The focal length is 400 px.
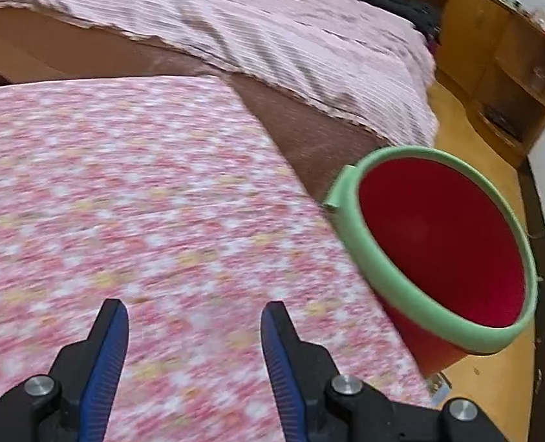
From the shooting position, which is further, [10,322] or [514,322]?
[514,322]

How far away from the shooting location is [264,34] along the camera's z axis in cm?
77.2

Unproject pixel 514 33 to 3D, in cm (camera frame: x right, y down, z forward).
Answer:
(158.1, -112.2, 195.7)

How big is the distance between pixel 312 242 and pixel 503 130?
2.41 m

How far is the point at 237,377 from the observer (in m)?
0.23

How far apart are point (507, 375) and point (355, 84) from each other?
98.7 cm

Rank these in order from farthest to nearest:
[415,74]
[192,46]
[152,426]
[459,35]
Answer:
1. [459,35]
2. [415,74]
3. [192,46]
4. [152,426]

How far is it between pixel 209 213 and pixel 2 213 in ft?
0.53

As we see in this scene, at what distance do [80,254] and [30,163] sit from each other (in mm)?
108

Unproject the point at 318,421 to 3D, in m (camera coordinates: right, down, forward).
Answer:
(0.011, 0.041, 0.075)

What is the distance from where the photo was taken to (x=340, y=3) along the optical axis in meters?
1.21

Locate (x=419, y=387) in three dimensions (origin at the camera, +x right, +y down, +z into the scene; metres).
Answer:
(0.110, 0.119, 0.256)

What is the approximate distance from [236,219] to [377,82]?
1.866ft

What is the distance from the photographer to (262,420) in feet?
0.69

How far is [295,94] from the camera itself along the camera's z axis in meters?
0.72

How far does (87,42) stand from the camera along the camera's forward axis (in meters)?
0.80

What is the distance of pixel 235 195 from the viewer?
12.98 inches

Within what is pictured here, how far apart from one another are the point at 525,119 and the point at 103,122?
8.483ft

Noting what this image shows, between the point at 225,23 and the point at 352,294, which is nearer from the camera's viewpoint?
the point at 352,294

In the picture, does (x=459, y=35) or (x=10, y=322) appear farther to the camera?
(x=459, y=35)

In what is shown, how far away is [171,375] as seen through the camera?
213mm

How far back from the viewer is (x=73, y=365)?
7.9 cm

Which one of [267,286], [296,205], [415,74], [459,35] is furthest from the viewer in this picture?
[459,35]
